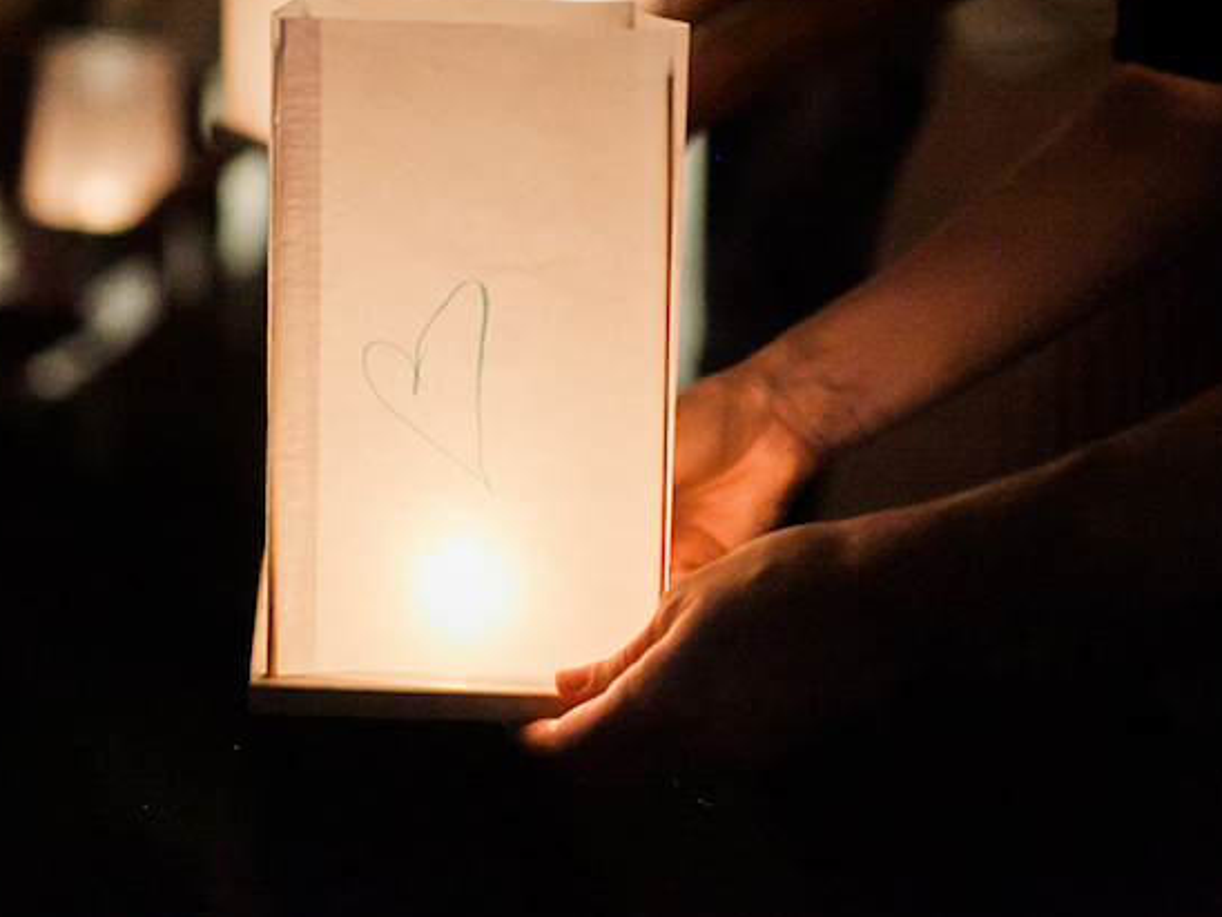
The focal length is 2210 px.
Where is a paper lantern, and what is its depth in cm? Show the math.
Position in the image: (467, 349)
Endpoints: (440, 712), (493, 5)
Size in the image = √((493 - 440)² + (712 - 5)²) = 709 px
Physical size ≈ 26.0 cm
Distance from the camera = focal length · physical size / size in the image = 2210 · 26.0 / 709 = 81.0 cm
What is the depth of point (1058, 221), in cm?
93.3
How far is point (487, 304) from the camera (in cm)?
80.8
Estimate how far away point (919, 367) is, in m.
0.945
